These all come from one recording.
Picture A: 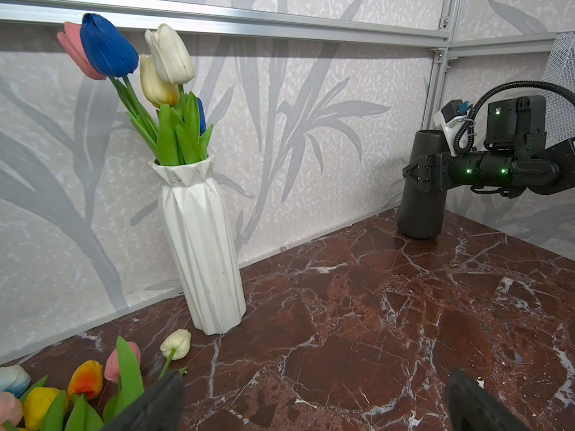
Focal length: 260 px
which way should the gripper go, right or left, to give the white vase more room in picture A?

right

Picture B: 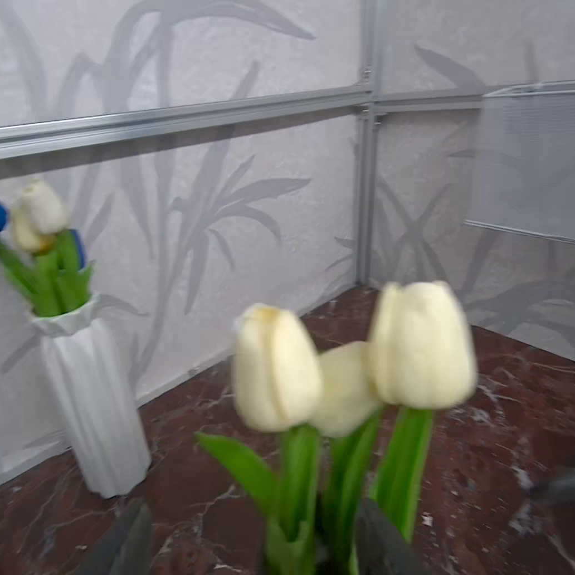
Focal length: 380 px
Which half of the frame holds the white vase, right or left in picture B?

left

